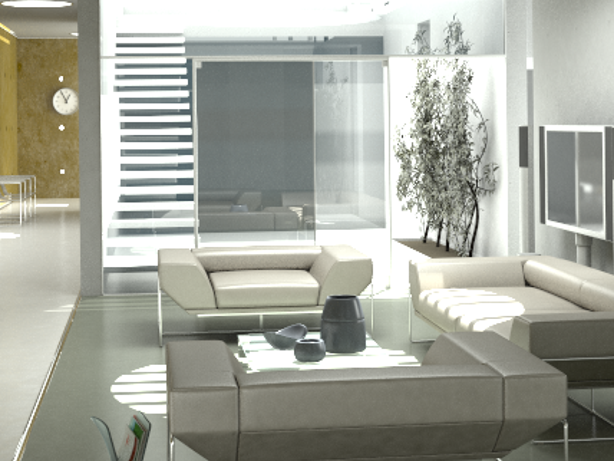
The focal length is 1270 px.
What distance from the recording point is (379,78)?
11.5m

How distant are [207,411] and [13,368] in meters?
3.74

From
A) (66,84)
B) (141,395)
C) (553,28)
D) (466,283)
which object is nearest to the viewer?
(141,395)

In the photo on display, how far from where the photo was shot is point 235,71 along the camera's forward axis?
11.3m

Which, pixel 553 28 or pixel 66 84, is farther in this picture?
pixel 66 84

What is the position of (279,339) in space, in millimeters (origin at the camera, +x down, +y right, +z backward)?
(617, -160, -7343)

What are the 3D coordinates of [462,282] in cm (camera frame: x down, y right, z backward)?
(34, 103, -848)

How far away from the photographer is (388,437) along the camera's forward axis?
4.79 meters

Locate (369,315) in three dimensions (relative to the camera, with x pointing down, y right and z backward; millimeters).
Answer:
(656, 489, -10053)

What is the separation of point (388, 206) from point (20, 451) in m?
6.08

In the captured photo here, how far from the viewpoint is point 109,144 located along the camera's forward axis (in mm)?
11292

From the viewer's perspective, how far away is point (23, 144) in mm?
25960

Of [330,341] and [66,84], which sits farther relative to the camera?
[66,84]

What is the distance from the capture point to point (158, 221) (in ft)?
37.4

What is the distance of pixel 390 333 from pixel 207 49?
3.52 m

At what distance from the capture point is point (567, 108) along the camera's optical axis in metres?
10.0

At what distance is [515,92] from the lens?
11711 millimetres

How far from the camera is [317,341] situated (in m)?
7.14

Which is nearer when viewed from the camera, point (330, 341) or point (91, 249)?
point (330, 341)

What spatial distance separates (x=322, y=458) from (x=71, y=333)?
4.82 meters

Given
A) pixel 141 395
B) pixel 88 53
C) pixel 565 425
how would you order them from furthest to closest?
pixel 88 53, pixel 141 395, pixel 565 425

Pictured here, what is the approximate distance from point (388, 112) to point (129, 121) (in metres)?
2.33

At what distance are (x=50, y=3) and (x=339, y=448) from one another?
1532 cm
